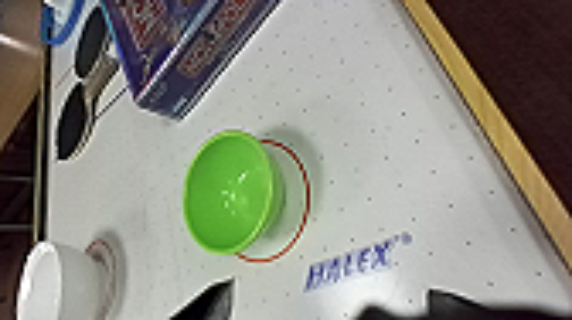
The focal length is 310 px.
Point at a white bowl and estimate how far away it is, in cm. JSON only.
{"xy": [59, 280], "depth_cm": 39.1}
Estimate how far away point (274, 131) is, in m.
0.319
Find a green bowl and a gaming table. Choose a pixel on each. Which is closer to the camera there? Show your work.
Green bowl: at (233, 202), depth: about 32.1 cm
Gaming table: at (410, 154), depth: about 23.4 cm
Depths: 23.4 < 32.1
Answer: gaming table
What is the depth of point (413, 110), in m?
0.238
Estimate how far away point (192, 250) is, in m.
0.365
